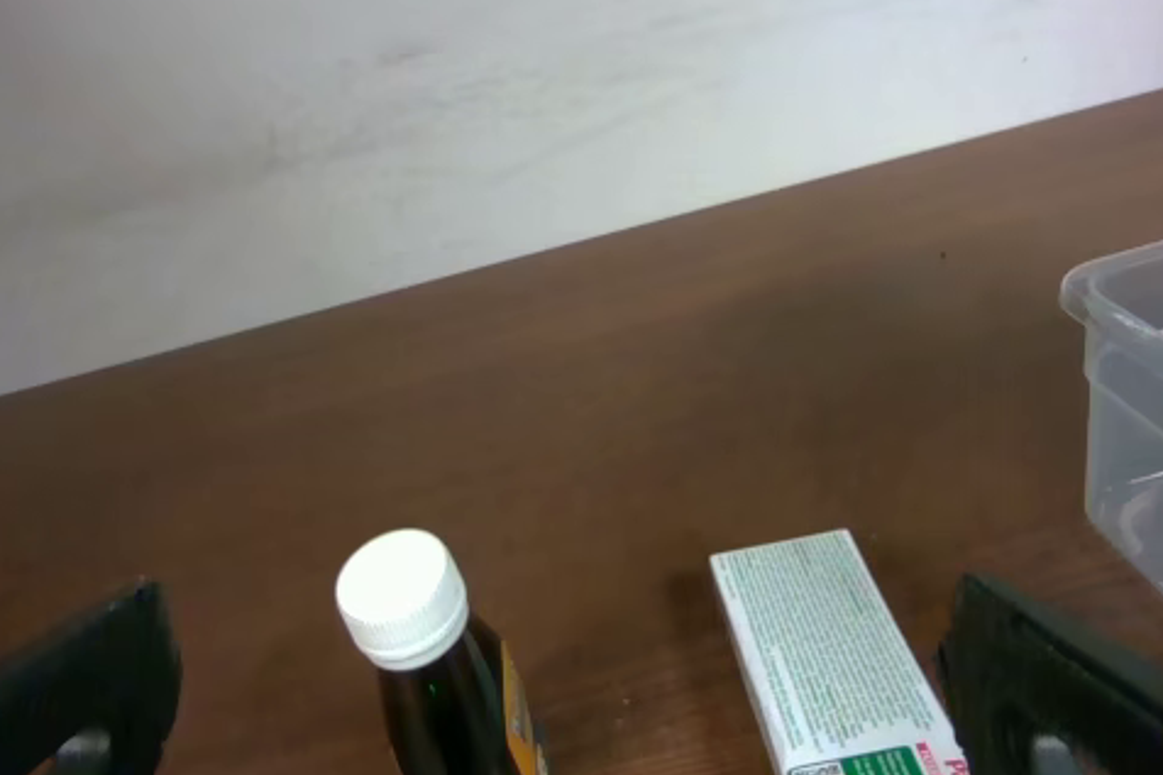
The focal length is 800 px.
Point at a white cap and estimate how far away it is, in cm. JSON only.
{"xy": [399, 583], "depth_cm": 17.3}
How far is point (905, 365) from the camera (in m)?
0.409
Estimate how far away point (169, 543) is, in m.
0.426
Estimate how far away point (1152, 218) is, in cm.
47.2
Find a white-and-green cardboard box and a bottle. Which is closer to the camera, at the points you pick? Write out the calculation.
White-and-green cardboard box: at (849, 712), depth ≈ 22.9 cm
Bottle: at (453, 700), depth ≈ 18.4 cm
Depths: 18.4 < 22.9
Closer: bottle
